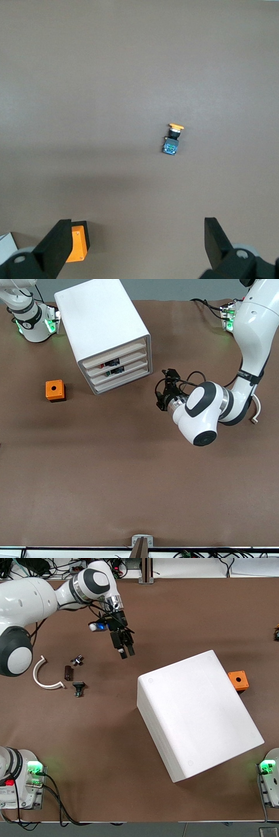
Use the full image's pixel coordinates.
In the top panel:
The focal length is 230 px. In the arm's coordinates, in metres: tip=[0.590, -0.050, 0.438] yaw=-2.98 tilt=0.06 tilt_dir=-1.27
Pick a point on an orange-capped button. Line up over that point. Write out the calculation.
Orange-capped button: at (171, 142)
Where the gripper would land: (148, 153)
Error right in the picture ≈ 0.057 m
Error up in the picture ≈ 0.032 m
Picture right, in the arm's axes = (cos(yaw), sin(yaw)) = (cos(-2.98), sin(-2.98)) = (-0.987, -0.161)
Picture up, in the arm's axes = (-sin(yaw), cos(yaw)) = (0.161, -0.987)
Move = error right * picture right + error up * picture up = 0.057 * (-0.987, -0.161) + 0.032 * (0.161, -0.987) = (-0.051, -0.041) m
Target = tip + move = (0.590, -0.050) + (-0.051, -0.041) = (0.539, -0.091) m
Length of the move = sqrt((-0.051)^2 + (-0.041)^2) = 0.065 m
Lined up already (within 0.02 m)? 0.065 >= 0.02, so no
